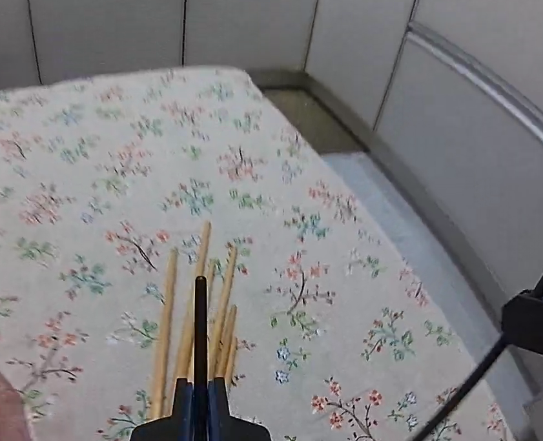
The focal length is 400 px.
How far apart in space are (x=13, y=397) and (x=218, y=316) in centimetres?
15.4

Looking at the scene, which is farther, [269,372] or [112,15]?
[112,15]

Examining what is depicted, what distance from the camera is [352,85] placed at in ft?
3.528

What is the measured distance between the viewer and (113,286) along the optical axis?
0.940 feet

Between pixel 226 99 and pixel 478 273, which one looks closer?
pixel 226 99

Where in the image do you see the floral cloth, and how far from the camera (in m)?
[79, 178], 0.365 m

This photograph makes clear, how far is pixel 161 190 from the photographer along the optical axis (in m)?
0.371

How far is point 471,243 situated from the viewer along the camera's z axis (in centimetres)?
79.6

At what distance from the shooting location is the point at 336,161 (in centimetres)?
105.7

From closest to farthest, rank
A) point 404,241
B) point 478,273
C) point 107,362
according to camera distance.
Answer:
point 107,362, point 478,273, point 404,241

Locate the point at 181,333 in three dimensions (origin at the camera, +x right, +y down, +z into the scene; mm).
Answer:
(-64, 80, 269)

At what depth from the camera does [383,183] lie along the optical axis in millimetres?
1035

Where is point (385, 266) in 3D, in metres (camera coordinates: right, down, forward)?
(0.105, 0.039, 0.353)

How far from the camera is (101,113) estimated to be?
1.480 ft

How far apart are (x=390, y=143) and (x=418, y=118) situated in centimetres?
12.5

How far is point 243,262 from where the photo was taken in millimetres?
328

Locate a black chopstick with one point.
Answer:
(200,320)

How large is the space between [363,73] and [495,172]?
1.526 ft

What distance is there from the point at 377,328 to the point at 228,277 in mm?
127
